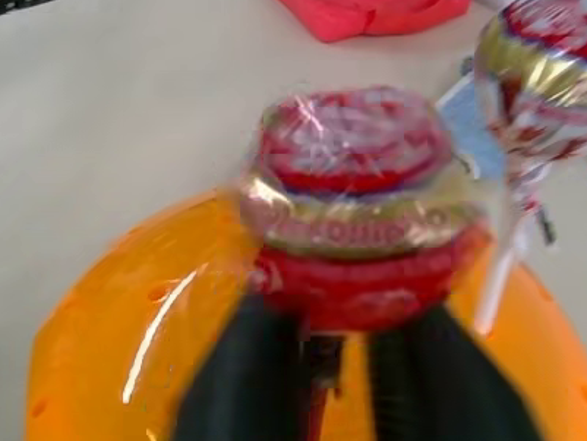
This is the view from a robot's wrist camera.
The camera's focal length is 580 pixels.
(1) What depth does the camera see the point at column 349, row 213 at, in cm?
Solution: Depth: 6.8 centimetres.
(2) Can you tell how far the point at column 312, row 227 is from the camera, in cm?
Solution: Close to 6.8 centimetres.
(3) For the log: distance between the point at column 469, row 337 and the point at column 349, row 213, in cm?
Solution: About 2.1 centimetres apart.
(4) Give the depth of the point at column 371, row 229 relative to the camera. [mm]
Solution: About 67 millimetres from the camera.
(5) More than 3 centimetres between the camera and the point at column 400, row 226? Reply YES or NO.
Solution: YES
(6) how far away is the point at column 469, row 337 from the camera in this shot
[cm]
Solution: 7.0 centimetres from the camera.
